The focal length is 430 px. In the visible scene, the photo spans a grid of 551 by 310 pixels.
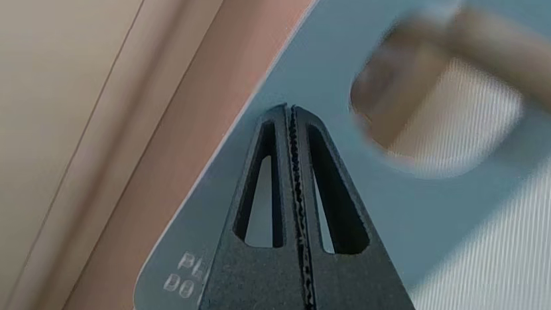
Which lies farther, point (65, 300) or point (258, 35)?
point (65, 300)

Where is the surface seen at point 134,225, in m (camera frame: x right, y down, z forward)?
(-0.212, 0.105, 0.632)

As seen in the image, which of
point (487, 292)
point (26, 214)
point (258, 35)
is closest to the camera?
point (487, 292)

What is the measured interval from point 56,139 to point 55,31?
149mm

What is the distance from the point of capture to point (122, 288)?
620mm

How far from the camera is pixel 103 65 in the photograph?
0.521 meters

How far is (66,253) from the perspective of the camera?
69.4 cm

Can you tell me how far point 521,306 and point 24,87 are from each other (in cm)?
53.5

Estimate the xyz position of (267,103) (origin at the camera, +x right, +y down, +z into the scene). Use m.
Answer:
(-0.003, -0.015, 0.127)

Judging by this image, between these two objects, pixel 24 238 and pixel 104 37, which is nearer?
pixel 104 37

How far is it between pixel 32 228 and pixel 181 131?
0.882ft

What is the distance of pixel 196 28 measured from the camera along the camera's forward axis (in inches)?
23.06

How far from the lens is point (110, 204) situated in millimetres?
696

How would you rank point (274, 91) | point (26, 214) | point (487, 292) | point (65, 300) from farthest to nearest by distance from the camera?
point (65, 300)
point (26, 214)
point (487, 292)
point (274, 91)

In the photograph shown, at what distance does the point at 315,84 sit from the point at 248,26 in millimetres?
392

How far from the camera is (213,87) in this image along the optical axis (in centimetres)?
53.3

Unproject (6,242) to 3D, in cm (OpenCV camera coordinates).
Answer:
(-39.4, 12.8, 60.0)

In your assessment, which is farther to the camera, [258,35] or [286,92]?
[258,35]

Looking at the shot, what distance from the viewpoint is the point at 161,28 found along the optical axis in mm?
529

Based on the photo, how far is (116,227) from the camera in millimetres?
687

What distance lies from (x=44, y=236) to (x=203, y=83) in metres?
0.338

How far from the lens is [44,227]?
0.614 meters

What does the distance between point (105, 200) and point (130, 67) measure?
251 mm
